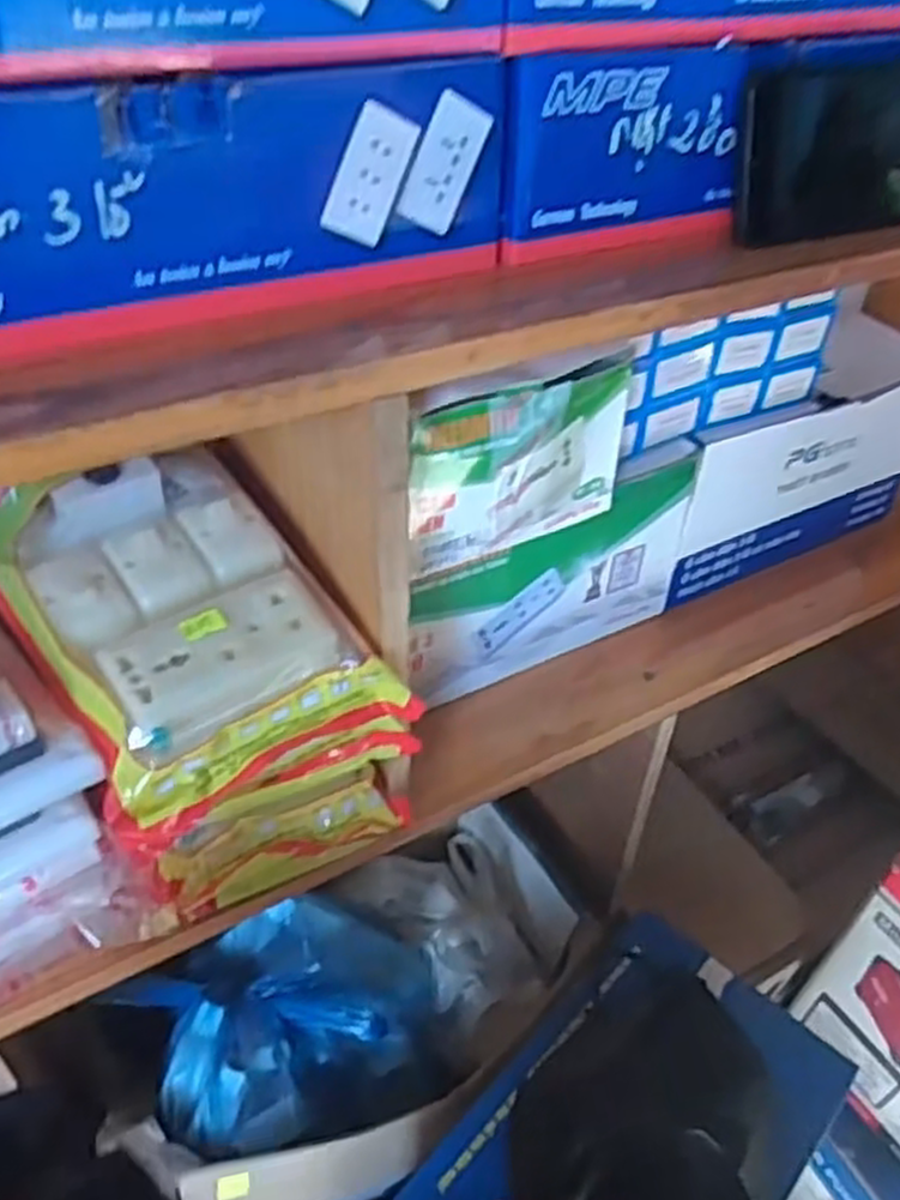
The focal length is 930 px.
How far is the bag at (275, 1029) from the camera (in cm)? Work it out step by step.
Opposite edges: (155, 1116), (435, 978)
Actual span ≈ 25.0 cm
Span in the image = √((435 − 155)² + (1116 − 978)²) = 312 px
Depth = focal length × actual span ÷ span in the image = 930 × 25.0 ÷ 312 = 74.5 cm
